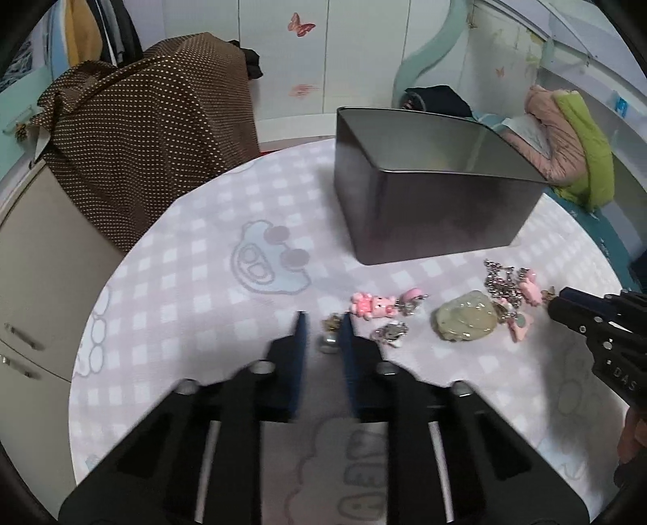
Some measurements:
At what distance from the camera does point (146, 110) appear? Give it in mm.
~328 mm

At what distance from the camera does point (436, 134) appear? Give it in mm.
~168 mm

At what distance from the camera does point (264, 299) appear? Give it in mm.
~138 mm

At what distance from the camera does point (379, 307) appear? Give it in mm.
~130 mm

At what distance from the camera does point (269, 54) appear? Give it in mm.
~816 mm

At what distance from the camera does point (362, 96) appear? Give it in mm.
~1069 mm

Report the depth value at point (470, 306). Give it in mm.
~125 mm

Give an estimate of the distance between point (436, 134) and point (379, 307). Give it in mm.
~146 mm

